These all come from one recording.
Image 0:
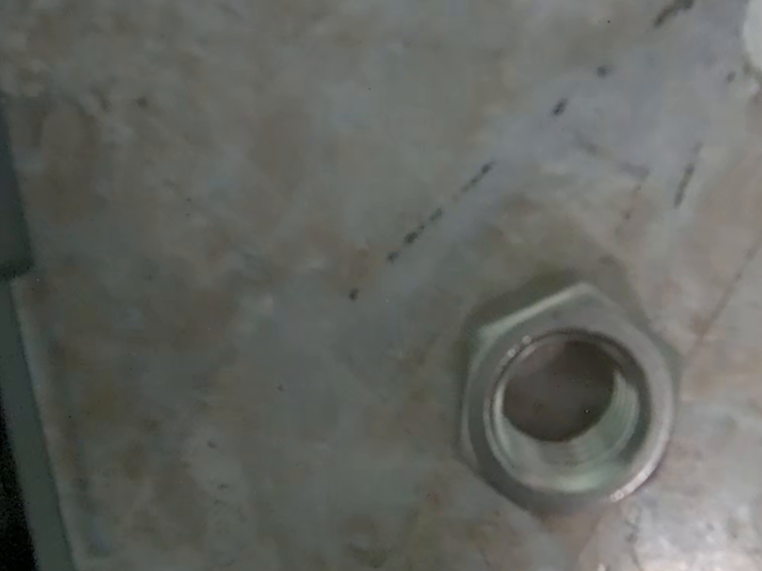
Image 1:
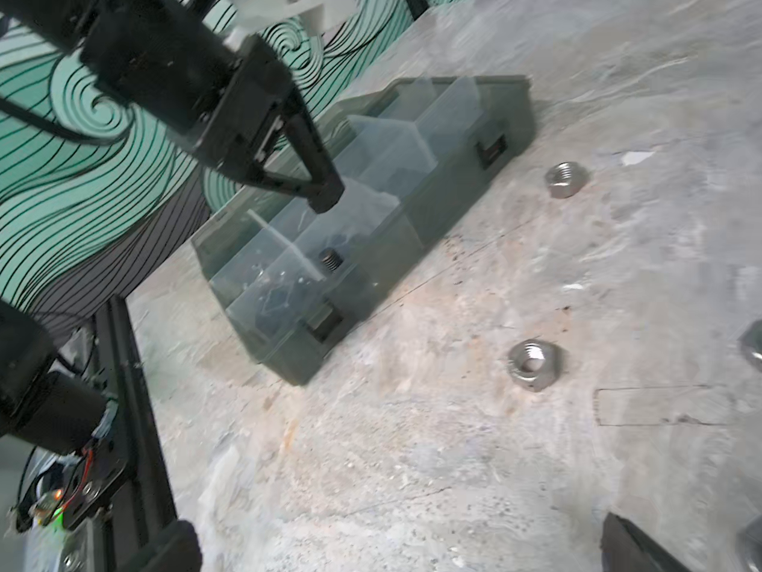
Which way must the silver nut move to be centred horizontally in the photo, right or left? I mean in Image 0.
Left
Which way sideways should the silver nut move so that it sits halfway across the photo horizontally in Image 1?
Left
